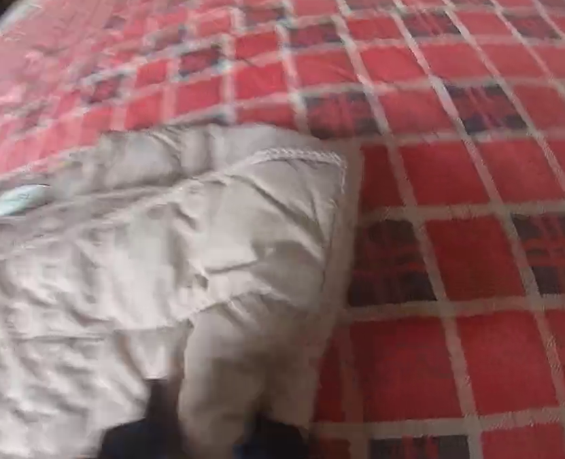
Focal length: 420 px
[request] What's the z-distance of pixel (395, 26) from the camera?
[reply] 29.4cm
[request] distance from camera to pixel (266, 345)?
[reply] 13.9cm
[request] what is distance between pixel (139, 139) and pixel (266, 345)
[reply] 17.1cm
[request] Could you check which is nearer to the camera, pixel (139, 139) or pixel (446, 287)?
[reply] pixel (446, 287)
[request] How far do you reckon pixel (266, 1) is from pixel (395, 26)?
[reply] 13.5cm
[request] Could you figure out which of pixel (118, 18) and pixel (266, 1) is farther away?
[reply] pixel (118, 18)
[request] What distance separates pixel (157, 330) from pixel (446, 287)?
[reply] 13.0cm
